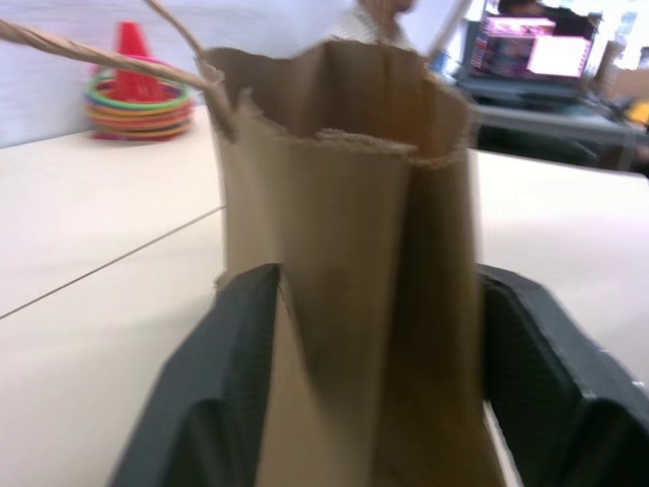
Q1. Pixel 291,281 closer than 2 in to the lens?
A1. Nope.

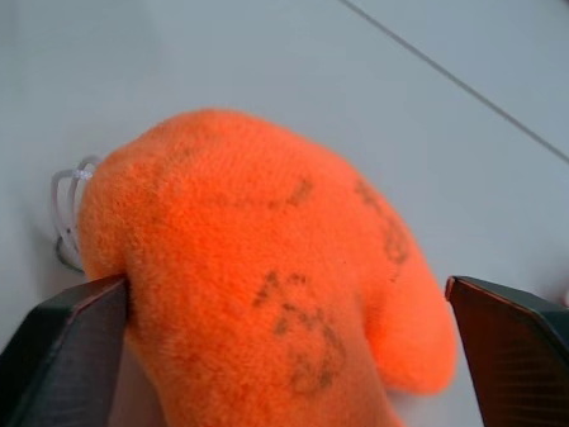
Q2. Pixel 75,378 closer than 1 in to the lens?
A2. Nope.

